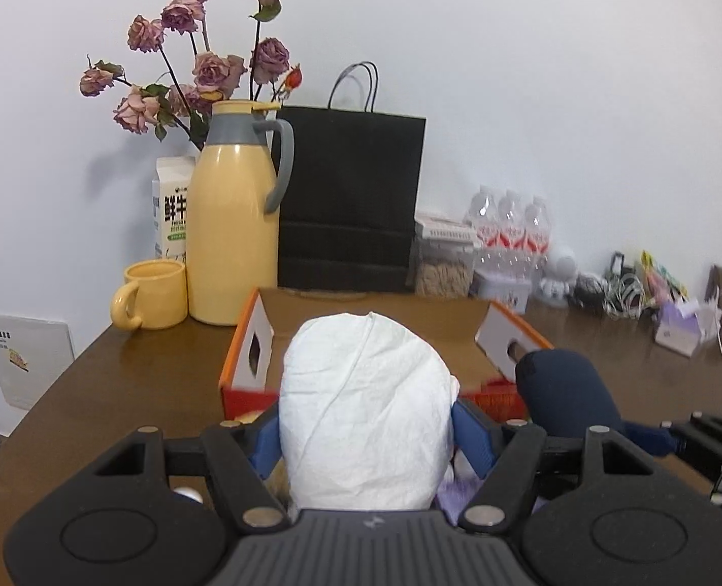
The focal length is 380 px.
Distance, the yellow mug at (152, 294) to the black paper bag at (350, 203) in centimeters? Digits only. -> 34.6
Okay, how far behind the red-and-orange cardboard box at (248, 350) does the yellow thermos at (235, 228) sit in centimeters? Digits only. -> 12.5
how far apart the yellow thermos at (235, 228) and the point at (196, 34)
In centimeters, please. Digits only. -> 48.4
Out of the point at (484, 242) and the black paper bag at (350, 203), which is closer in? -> black paper bag at (350, 203)
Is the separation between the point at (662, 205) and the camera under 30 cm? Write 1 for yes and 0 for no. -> 0
